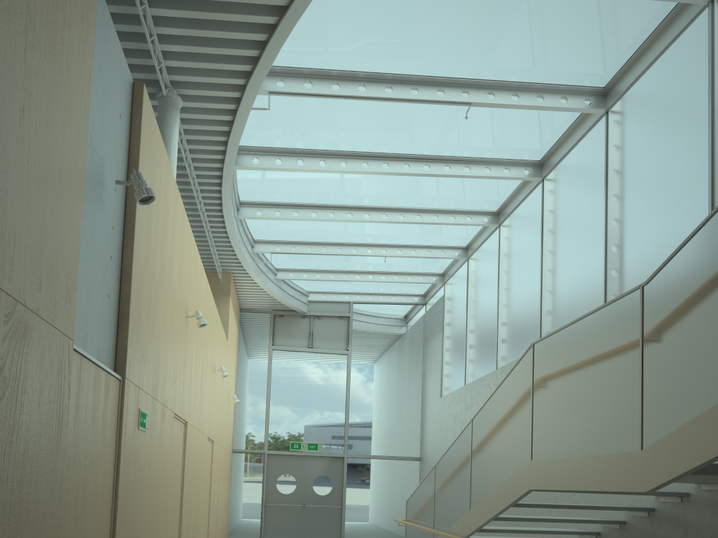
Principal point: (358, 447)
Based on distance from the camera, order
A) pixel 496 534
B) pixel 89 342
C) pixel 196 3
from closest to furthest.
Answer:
pixel 89 342 < pixel 196 3 < pixel 496 534

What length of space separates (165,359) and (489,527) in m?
4.00

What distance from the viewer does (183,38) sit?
5.36m

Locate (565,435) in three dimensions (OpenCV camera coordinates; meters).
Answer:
(1.54, -0.09, 4.45)

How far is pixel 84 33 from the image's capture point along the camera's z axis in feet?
9.51

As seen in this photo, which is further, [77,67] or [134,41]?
[134,41]

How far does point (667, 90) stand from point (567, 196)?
204 centimetres

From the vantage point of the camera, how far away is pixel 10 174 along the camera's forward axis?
2.19 meters

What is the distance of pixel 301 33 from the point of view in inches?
234

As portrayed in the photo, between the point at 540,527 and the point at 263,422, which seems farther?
the point at 263,422

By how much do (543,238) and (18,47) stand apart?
25.4 feet

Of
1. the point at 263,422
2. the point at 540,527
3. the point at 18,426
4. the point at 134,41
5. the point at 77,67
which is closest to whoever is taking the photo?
the point at 18,426

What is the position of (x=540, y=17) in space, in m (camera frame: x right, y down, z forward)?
(1.77, -4.21, 5.83)

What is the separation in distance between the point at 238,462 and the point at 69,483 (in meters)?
11.6

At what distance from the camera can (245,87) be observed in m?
6.07

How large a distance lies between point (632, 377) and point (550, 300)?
5058mm

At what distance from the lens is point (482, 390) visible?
10.8 m

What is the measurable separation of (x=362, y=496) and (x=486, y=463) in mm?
9026

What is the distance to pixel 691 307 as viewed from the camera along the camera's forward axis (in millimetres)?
3150

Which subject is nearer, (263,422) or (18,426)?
(18,426)

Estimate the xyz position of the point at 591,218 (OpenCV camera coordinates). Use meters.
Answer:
(2.86, -2.82, 7.32)

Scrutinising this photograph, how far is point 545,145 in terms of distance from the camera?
27.0 feet

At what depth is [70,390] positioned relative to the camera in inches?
119
